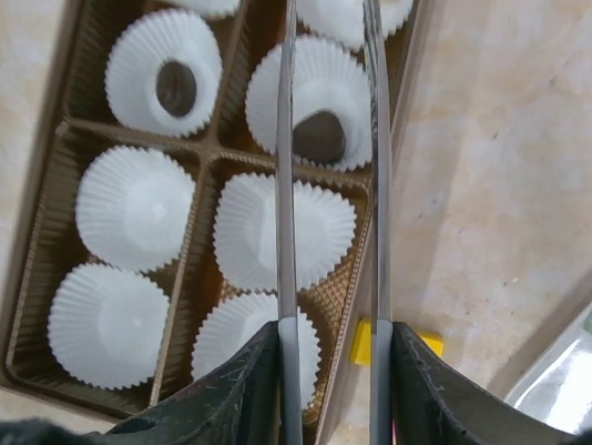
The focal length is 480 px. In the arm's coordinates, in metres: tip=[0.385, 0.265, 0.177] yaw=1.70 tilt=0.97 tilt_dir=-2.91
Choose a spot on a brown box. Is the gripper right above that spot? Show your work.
Brown box: at (79, 130)
Going straight down, the gripper lands at: (374, 322)
Error right in the picture ~ -0.173 m
Error up in the picture ~ 0.112 m
Picture right, in the arm's axes = (cos(yaw), sin(yaw)) = (cos(1.70), sin(1.70)) = (-0.129, 0.992)
Picture up, in the arm's axes = (-sin(yaw), cos(yaw)) = (-0.992, -0.129)
Move = error right * picture right + error up * picture up = -0.173 * (-0.129, 0.992) + 0.112 * (-0.992, -0.129) = (-0.089, -0.186) m
Goal = tip + move = (0.385, 0.265) + (-0.089, -0.186) = (0.296, 0.079) m
Distance to move = sqrt((-0.089)**2 + (-0.186)**2) = 0.206 m
Lined up (within 0.02 m)? 0.206 >= 0.02, so no
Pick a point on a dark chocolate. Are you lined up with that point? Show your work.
Dark chocolate: at (176, 86)
Going straight down, the gripper lands at: (374, 322)
Error right in the picture ~ -0.127 m
Error up in the picture ~ 0.150 m
Picture right, in the arm's axes = (cos(yaw), sin(yaw)) = (cos(1.70), sin(1.70)) = (-0.129, 0.992)
Picture up, in the arm's axes = (-sin(yaw), cos(yaw)) = (-0.992, -0.129)
Move = error right * picture right + error up * picture up = -0.127 * (-0.129, 0.992) + 0.150 * (-0.992, -0.129) = (-0.132, -0.145) m
Goal = tip + move = (0.385, 0.265) + (-0.132, -0.145) = (0.253, 0.120) m
Distance to move = sqrt((-0.132)**2 + (-0.145)**2) = 0.196 m
Lined up (within 0.02 m)? 0.196 >= 0.02, so no
